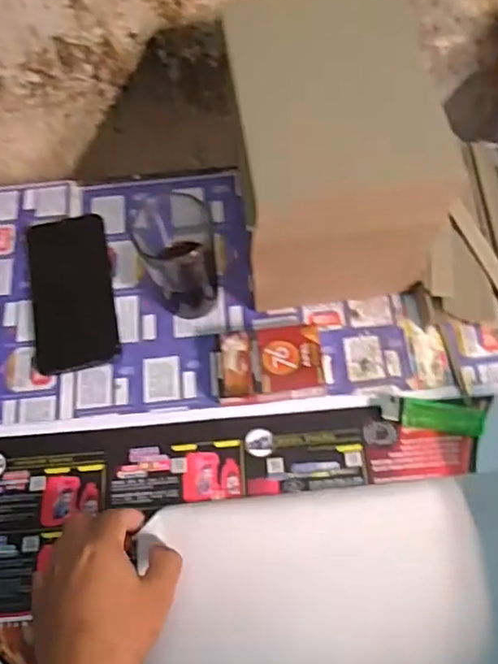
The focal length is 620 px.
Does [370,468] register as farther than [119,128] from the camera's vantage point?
No

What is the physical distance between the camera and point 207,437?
505 mm

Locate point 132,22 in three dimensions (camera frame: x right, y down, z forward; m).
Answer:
(-0.109, -0.286, 0.633)

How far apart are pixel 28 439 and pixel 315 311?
0.891 feet

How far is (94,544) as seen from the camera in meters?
0.396

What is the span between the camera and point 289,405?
509mm

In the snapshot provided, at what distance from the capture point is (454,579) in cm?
42.8

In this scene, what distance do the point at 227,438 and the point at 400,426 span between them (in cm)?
14.1

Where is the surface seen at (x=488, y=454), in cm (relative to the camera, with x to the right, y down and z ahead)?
(19.1, 9.9, 47.5)

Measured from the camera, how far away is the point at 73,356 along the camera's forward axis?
55.5 centimetres

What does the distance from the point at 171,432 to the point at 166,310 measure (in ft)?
0.400

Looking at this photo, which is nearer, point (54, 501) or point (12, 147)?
point (54, 501)

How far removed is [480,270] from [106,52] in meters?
0.418

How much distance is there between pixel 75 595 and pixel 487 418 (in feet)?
1.115

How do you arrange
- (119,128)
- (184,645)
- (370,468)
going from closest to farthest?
(184,645) < (370,468) < (119,128)

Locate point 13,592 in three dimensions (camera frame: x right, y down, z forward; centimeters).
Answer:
(-17.9, 20.0, 45.6)

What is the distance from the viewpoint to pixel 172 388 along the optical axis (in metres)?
0.537

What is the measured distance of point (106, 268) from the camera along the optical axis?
1.965ft

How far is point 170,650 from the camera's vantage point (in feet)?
1.346

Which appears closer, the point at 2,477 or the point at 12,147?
the point at 2,477

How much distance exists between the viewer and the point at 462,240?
1.837ft

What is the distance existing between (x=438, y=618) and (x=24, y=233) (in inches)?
20.18

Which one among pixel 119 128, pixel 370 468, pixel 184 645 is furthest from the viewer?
pixel 119 128
